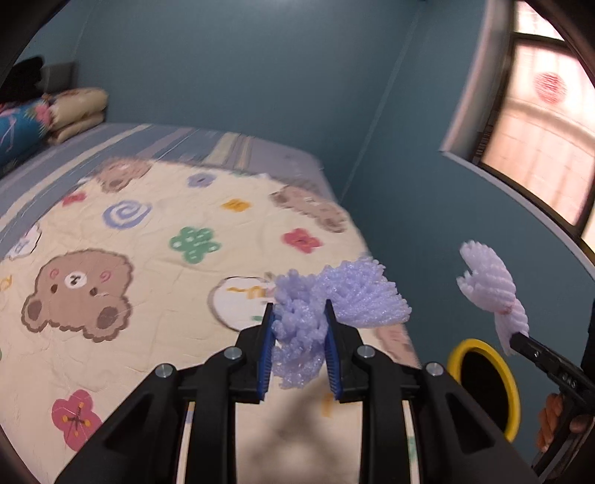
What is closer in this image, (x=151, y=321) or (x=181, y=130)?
(x=151, y=321)

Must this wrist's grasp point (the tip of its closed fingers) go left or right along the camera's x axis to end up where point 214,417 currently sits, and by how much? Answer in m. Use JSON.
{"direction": "left", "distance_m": 0.023}

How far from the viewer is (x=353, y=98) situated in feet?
4.259

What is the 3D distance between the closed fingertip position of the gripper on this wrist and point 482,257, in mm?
150

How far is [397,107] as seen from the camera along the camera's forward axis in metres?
1.140

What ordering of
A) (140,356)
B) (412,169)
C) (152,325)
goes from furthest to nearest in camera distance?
(412,169) → (152,325) → (140,356)

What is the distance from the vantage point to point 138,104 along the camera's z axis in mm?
1127

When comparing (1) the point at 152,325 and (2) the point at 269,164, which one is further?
(2) the point at 269,164

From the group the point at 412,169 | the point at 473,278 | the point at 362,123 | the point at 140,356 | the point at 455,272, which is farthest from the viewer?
the point at 362,123

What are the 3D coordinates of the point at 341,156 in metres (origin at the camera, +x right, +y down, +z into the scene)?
(0.328, -0.718, 1.577)

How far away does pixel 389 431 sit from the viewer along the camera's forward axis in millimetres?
43

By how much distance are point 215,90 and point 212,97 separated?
0.175 feet

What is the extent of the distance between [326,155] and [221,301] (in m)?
1.507

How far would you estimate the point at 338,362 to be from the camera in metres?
0.075

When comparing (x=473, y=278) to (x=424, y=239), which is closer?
(x=473, y=278)

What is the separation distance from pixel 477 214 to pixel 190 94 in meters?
1.771

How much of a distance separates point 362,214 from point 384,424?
4.788ft

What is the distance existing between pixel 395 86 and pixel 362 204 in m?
0.916

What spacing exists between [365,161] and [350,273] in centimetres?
155.7

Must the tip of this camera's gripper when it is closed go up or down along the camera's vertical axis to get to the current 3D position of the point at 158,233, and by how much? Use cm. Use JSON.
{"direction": "up", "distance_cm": 7.3}

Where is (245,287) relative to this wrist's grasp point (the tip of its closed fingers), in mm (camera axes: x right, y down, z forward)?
(-84, 21, 230)

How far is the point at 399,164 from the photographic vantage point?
1085 mm

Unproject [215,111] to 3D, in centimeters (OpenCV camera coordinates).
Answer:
(-57.1, -98.1, 129.8)

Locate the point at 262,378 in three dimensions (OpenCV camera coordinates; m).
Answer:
(-0.012, 0.043, 0.070)

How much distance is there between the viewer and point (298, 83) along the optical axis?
4.023 ft

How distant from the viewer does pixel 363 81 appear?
1214mm

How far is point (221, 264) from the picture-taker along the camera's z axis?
382 millimetres
